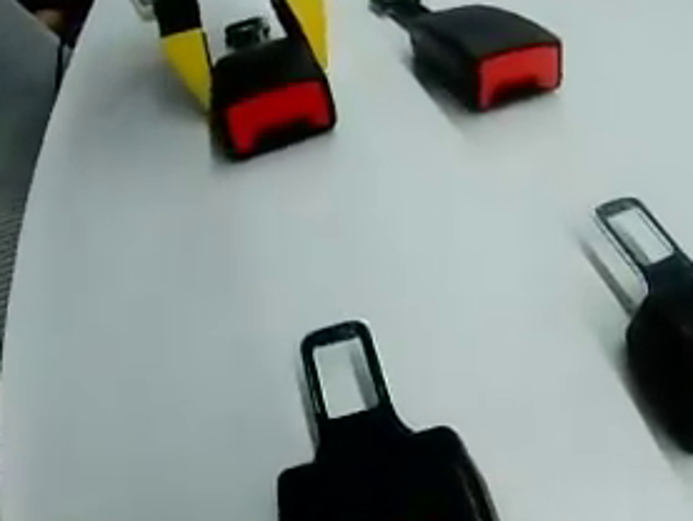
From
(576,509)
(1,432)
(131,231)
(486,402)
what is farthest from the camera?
(131,231)

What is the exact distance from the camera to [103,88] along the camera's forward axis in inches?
12.97

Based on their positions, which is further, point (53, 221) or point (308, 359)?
point (53, 221)

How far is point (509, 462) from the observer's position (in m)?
0.13

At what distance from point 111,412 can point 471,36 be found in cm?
21.7

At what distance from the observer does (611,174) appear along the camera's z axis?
0.20 m

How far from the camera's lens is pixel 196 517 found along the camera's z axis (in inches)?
5.30

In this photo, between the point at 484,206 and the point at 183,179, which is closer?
the point at 484,206

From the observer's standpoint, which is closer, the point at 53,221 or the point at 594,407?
the point at 594,407

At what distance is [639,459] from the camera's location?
0.405 feet

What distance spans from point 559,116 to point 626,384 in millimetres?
136

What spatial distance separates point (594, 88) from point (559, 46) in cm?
3.3

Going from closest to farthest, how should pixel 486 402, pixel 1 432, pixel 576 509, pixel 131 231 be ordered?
pixel 576 509
pixel 486 402
pixel 1 432
pixel 131 231

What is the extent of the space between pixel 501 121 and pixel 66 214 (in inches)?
8.42

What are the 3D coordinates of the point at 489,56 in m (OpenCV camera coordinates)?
(0.060, -0.090, 0.213)

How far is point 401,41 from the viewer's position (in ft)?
0.96

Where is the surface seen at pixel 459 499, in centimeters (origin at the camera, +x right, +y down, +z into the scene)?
(2.5, 5.4, 10.9)

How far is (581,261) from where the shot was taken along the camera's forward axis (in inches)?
6.71

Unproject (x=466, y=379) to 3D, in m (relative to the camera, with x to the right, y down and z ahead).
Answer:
(0.035, 0.035, 0.150)

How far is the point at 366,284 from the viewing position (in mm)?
179

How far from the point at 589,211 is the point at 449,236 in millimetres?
56

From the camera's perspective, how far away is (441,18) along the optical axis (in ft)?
0.81

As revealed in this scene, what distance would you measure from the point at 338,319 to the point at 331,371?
0.065 ft
